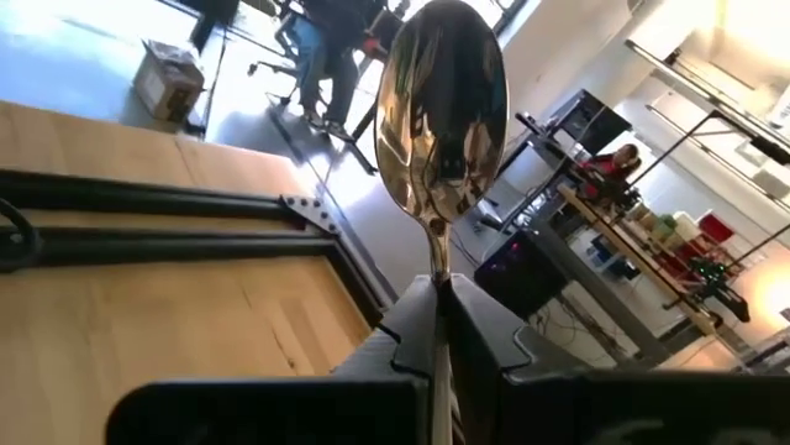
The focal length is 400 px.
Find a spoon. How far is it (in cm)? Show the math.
Pixel: (442, 90)
Edge pixels: (376, 137), (503, 149)
Apparent size = √((503 - 376)² + (149 - 137)²) = 128 px
True size ≈ 3.4 cm
Distance from the camera = focal length · true size / apparent size = 400 · 3.4 / 128 = 10.6 cm
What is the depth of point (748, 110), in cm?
425.1
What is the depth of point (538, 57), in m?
4.947
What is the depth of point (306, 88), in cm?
300.4
